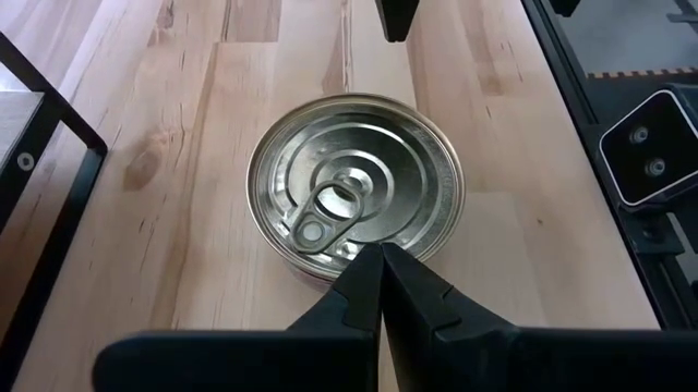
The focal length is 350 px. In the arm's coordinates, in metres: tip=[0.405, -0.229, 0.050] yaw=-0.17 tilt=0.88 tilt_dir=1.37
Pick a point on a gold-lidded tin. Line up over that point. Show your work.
Gold-lidded tin: pixel (357, 183)
Spot straight below the gripper: (370, 305)
Offset right in the image ≈ -0.007 m
Offset up in the image ≈ 0.036 m
Image right, in the arm's axes = (cos(yaw), sin(yaw)) = (cos(-0.17), sin(-0.17)) = (0.986, -0.169)
Image up, in the arm's axes = (-sin(yaw), cos(yaw)) = (0.169, 0.986)
Move = offset right * image right + offset up * image up = -0.007 * (0.986, -0.169) + 0.036 * (0.169, 0.986) = (-0.001, 0.037) m
Goal = tip + move = (0.405, -0.229) + (-0.001, 0.037) = (0.404, -0.192) m
Length of the move = sqrt((-0.001)^2 + 0.037^2) = 0.037 m
Lined up to begin with (within 0.02 m)? 0.037 >= 0.02, so no
